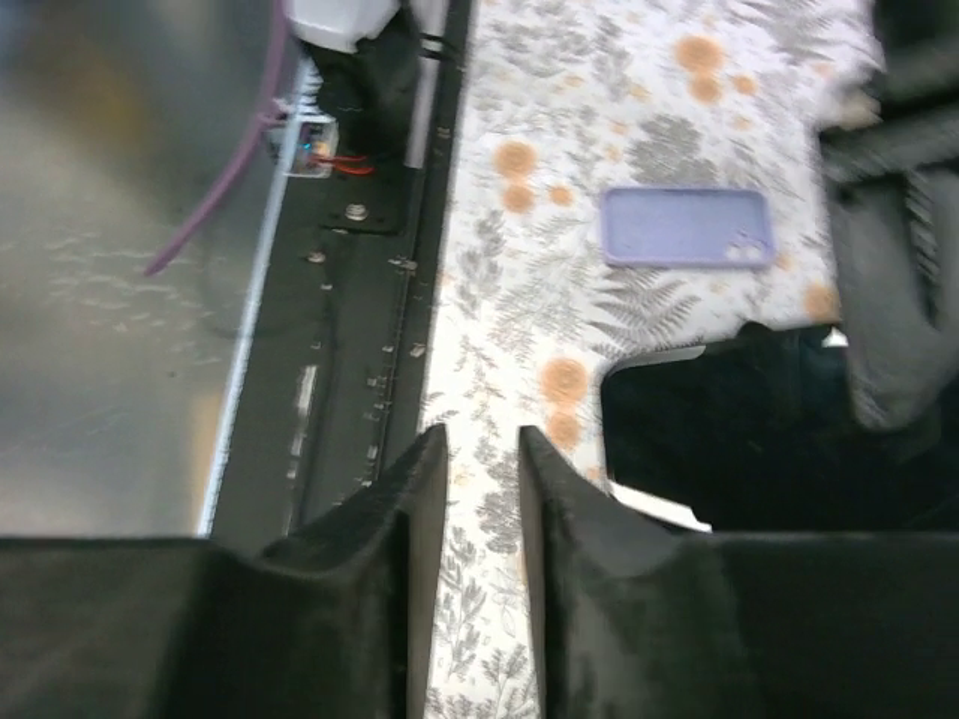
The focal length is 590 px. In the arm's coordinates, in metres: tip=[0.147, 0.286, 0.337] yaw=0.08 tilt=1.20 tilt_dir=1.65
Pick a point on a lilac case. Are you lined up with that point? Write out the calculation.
Lilac case: pixel (654, 225)
Going straight down, the gripper lands at: (482, 524)
Gap right in the image ≈ 0.154 m
Gap up in the image ≈ 0.255 m
Image right, in the arm's axes = (cos(yaw), sin(yaw)) = (cos(0.08), sin(0.08)) = (0.997, 0.080)
Image up, in the arm's axes = (-sin(yaw), cos(yaw)) = (-0.080, 0.997)
Move = gap right × image right + gap up × image up = 0.154 × (0.997, 0.080) + 0.255 × (-0.080, 0.997) = (0.133, 0.267) m
New position = tip + move = (0.147, 0.286) + (0.133, 0.267) = (0.280, 0.553) m
Distance to move = √(0.133² + 0.267²) = 0.298 m
Lined up (within 0.02 m)? 0.298 ≥ 0.02, so no
